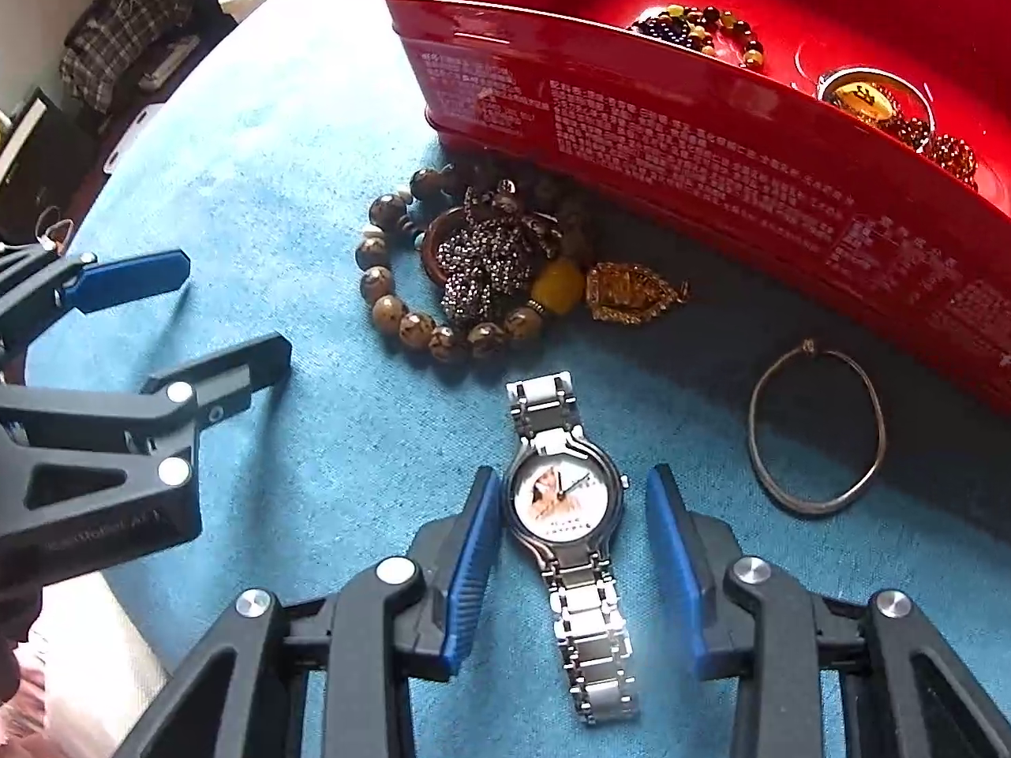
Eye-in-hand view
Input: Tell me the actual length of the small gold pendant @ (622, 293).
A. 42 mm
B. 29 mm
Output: B
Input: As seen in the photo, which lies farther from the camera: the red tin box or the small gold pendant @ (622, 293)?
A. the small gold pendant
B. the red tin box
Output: A
